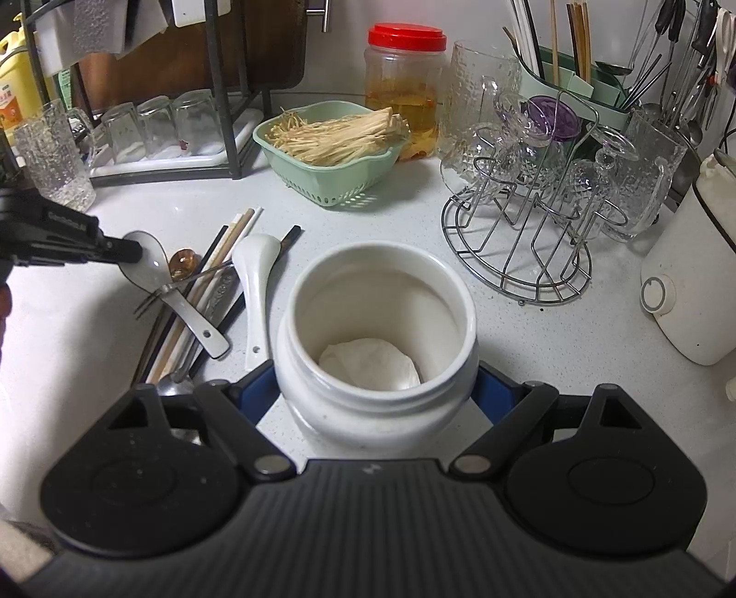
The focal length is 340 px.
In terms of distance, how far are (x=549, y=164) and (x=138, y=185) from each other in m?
0.494

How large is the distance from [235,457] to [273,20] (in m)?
0.436

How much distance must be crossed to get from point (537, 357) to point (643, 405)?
0.404 ft

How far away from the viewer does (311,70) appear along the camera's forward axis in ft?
1.376

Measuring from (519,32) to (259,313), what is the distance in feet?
1.287

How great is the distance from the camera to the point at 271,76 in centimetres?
34.7

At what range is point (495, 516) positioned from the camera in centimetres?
4.3

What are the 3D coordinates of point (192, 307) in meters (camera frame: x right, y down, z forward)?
(-0.145, 0.020, 0.246)

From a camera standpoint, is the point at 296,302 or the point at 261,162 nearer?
the point at 296,302

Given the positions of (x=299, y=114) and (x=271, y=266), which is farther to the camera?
(x=299, y=114)

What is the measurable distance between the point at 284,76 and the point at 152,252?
0.261 meters

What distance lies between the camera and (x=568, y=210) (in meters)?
0.306

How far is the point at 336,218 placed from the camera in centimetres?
33.3

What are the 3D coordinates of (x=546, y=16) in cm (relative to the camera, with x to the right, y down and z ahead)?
(23.6, -36.0, 30.8)

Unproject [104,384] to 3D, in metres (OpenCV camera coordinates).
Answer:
(-0.216, 0.082, 0.202)

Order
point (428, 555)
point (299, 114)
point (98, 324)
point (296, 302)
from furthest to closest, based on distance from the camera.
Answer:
point (299, 114), point (98, 324), point (296, 302), point (428, 555)

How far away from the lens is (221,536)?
0.036m

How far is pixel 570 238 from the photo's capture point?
1.108ft

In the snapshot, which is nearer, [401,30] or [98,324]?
[98,324]

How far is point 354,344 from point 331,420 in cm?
5.6

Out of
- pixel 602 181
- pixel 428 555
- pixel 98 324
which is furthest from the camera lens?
pixel 602 181

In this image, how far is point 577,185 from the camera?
0.280 metres

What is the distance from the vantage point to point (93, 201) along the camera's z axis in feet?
1.136
